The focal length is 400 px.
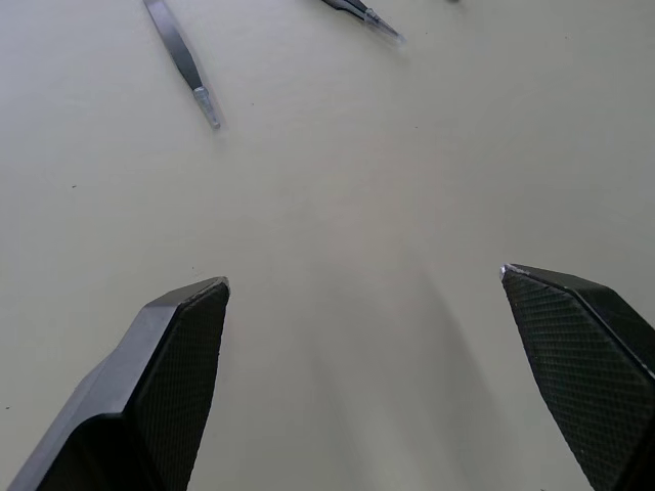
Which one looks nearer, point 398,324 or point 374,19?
point 398,324

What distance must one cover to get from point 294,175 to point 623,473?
0.14 m

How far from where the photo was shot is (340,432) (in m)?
0.13

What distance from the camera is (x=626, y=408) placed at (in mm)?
60

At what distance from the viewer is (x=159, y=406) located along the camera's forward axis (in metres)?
0.06

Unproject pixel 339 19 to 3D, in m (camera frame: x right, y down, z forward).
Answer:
(0.006, -0.117, 0.207)

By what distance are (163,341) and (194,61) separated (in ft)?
0.59

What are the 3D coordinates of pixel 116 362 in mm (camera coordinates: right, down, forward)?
(-33, 18, 61)

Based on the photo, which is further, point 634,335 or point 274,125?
point 274,125

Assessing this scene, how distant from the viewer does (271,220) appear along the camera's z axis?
0.531ft

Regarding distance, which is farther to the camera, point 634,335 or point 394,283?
point 394,283

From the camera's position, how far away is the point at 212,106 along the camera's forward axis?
18.8cm

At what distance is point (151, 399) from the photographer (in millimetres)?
59

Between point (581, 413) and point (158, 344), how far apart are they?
0.07m

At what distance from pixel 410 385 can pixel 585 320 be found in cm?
7.7

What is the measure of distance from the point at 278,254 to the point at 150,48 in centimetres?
13.7

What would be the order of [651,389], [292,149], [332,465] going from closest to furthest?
[651,389] → [332,465] → [292,149]

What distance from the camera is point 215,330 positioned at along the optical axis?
0.296ft

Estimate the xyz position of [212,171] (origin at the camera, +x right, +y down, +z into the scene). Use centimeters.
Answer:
(-5.0, -3.2, 17.4)

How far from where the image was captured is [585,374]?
6.9 centimetres

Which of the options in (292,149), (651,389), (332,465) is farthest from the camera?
(292,149)

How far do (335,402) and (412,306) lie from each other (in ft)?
0.14

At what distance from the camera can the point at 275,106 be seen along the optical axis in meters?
0.19
